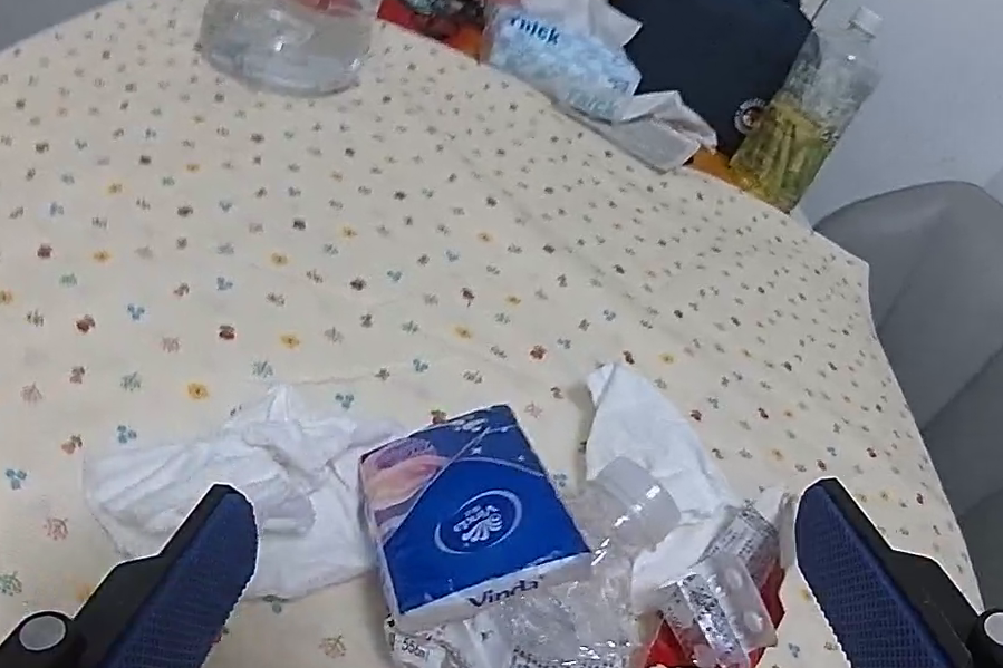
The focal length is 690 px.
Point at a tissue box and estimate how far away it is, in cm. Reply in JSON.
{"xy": [469, 522], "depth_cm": 17.9}
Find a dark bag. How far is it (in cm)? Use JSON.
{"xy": [717, 39], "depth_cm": 66.4}
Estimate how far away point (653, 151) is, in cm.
62.1
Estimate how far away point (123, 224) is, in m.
0.26
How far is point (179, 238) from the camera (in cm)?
27.2
